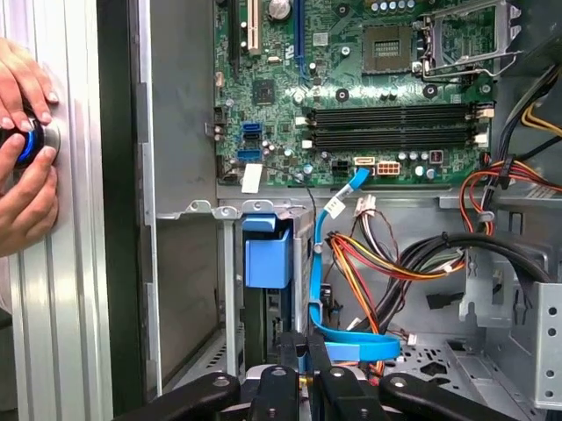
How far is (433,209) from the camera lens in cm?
31.4

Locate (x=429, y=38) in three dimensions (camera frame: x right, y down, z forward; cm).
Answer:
(12.5, -14.9, 28.9)

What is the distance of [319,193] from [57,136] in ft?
0.984

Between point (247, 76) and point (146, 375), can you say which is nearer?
point (146, 375)

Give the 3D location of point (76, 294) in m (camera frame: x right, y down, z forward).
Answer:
(-0.236, 0.091, 0.397)

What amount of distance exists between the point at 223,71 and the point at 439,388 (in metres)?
0.312

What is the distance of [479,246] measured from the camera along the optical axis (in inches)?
9.77

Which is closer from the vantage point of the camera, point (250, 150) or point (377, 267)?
point (377, 267)

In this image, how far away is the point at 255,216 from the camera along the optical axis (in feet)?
0.618

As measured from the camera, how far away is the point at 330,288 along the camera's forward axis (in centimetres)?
30.9

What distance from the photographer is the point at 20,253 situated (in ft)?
1.341

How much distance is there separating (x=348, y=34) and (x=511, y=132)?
0.161 m

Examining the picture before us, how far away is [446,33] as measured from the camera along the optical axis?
292 millimetres

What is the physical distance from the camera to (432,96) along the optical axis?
0.975 ft

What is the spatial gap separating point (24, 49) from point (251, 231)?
1.257ft

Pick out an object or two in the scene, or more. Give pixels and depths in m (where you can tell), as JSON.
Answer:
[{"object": "flat blue data cable", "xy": [316, 268]}, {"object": "blue-ringed button", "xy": [28, 144], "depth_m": 0.363}]

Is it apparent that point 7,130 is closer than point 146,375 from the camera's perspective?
No

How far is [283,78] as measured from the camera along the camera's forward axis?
32.0 cm
